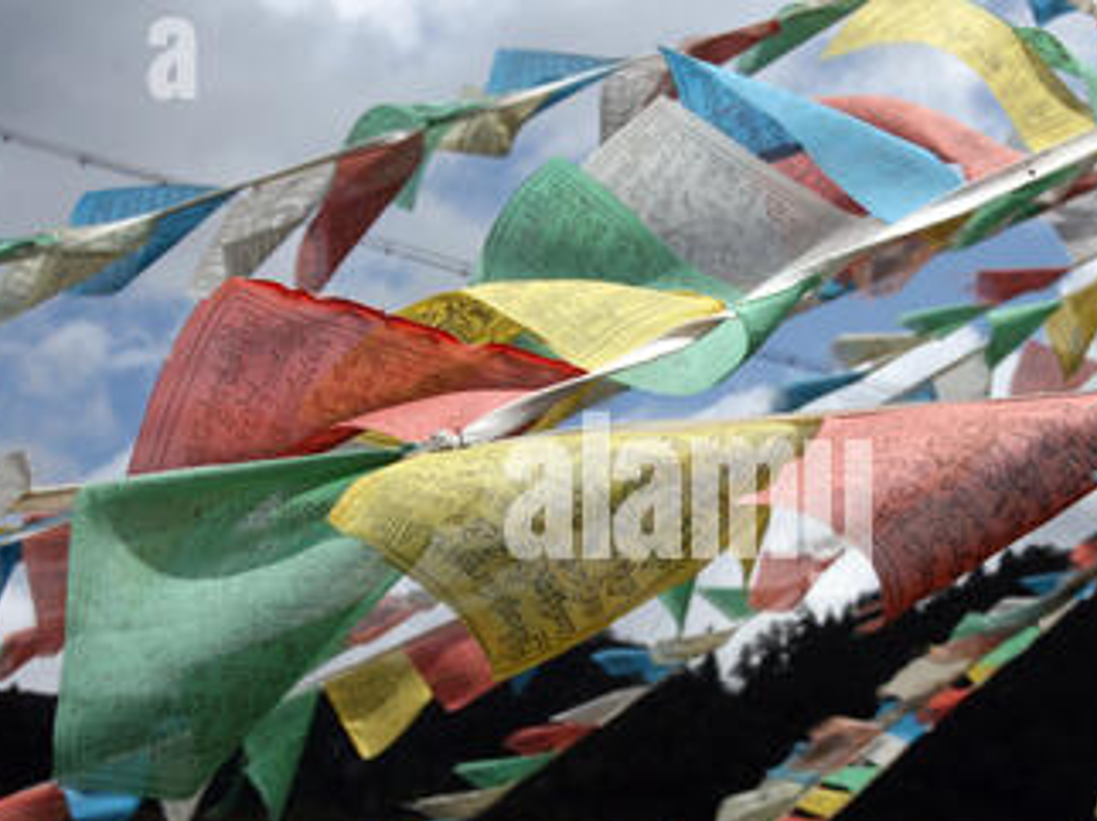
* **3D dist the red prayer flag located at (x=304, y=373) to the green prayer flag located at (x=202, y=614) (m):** 0.20
